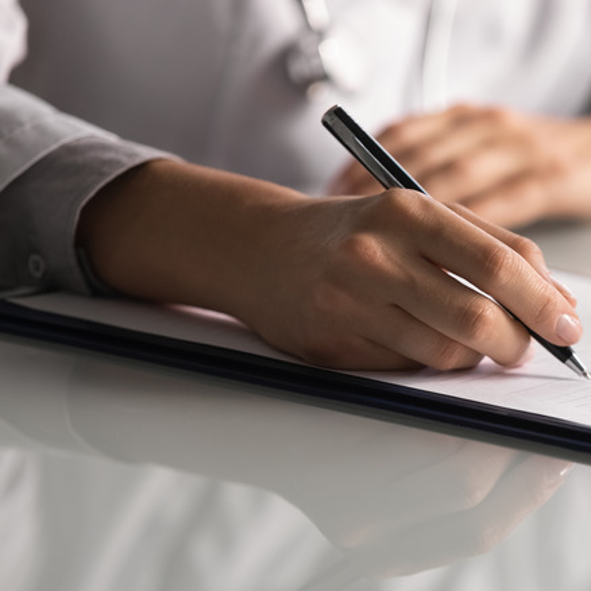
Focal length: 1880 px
Prompt: Range to the black pen seen at (405, 181) in cm?
Response: Approx. 67.8 centimetres

